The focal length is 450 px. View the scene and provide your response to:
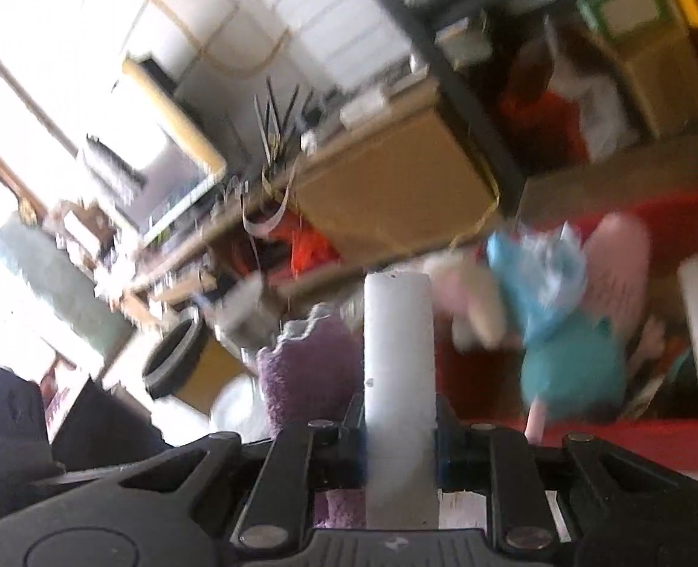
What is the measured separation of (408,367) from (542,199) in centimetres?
48.0

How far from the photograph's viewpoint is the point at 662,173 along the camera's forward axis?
1.287 feet

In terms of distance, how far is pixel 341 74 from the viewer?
1.029 metres

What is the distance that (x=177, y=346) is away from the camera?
1.180 m

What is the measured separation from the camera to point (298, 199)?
94.2 centimetres

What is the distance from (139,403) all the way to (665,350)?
1.340m

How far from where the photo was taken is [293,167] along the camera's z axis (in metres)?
0.909

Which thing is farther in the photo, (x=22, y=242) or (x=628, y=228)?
(x=22, y=242)

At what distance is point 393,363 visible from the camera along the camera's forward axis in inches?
4.36

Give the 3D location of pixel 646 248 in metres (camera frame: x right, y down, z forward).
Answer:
(0.198, -0.026, 0.255)

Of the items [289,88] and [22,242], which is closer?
[289,88]

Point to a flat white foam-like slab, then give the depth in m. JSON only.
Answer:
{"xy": [397, 363], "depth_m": 0.111}

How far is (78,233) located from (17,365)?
143.6cm

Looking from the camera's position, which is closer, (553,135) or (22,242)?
(553,135)

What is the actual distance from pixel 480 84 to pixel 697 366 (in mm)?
579

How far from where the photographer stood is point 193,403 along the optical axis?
3.610 feet

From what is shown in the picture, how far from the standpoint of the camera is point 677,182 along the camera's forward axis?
0.369m

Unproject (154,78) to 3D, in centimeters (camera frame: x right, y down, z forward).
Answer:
(-57.5, -59.1, 112.5)
